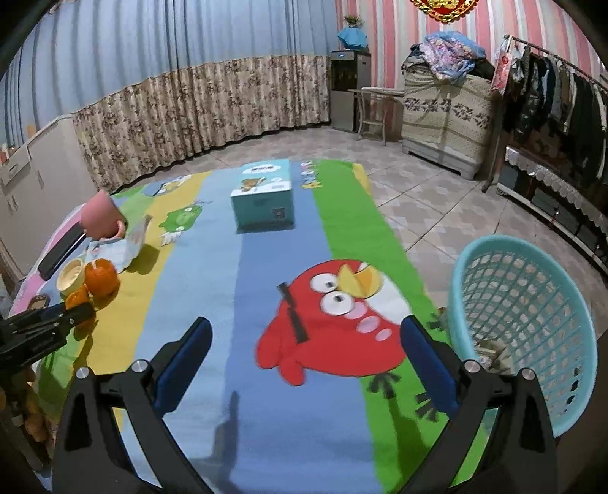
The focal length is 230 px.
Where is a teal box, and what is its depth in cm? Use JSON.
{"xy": [262, 198], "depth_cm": 25.7}
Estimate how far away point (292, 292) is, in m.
0.204
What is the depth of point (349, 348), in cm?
16.1
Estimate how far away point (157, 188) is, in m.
0.388
